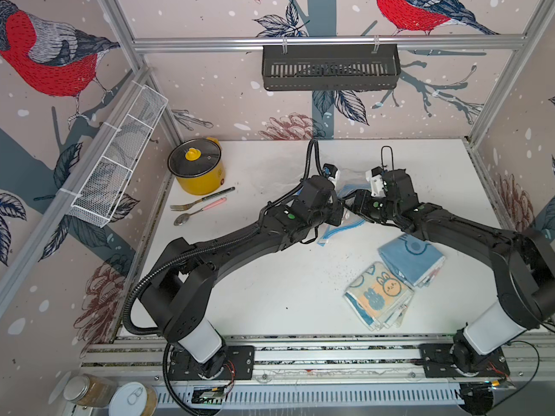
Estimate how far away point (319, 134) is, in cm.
126.2
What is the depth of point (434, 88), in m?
1.108
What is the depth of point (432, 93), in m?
1.121
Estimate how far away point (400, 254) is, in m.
0.905
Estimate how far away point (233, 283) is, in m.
0.869
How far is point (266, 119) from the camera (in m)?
1.204
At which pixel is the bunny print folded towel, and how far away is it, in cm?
(374, 283), 85.0 cm
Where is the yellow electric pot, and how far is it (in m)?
(197, 165), 1.000 m
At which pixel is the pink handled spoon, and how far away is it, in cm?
(183, 217), 101.5 cm
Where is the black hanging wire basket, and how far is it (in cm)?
(283, 70), 94.8 cm
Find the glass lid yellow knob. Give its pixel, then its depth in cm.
(196, 157), 100.4 cm
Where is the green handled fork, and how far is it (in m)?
(175, 208), 1.029 m
